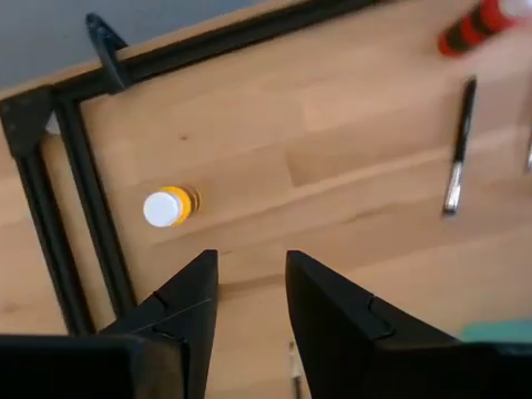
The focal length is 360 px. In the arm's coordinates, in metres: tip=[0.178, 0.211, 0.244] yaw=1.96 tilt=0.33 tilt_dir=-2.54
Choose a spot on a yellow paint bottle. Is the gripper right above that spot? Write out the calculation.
Yellow paint bottle: at (173, 203)
Going straight down, the gripper lands at: (246, 215)
Offset right in the image ≈ -0.055 m
Offset up in the image ≈ 0.015 m
Image right, in the arm's axes = (cos(yaw), sin(yaw)) = (cos(1.96), sin(1.96)) = (-0.379, 0.925)
Image up, in the arm's axes = (-sin(yaw), cos(yaw)) = (-0.925, -0.379)
Move = offset right × image right + offset up × image up = -0.055 × (-0.379, 0.925) + 0.015 × (-0.925, -0.379) = (0.007, -0.057) m
New position = tip + move = (0.178, 0.211) + (0.007, -0.057) = (0.185, 0.154) m
Length of the move = √(0.007² + (-0.057)²) = 0.057 m
Lined up (within 0.02 m)? 0.057 ≥ 0.02, so no
